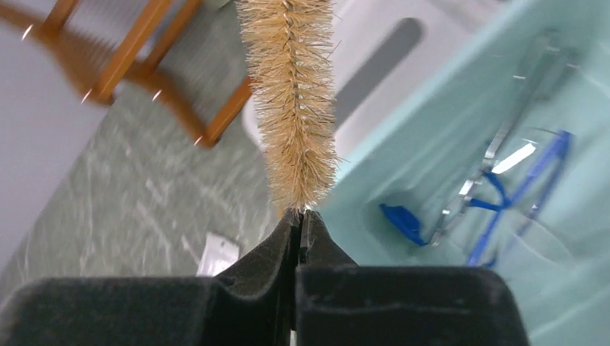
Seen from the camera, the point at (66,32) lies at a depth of 16.3 in.
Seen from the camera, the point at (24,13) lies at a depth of 15.2 in.
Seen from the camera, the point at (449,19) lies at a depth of 13.7 in.
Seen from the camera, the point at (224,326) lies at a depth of 1.6 in.
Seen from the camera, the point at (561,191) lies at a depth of 12.1 in.
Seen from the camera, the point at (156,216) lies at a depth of 21.7 in.
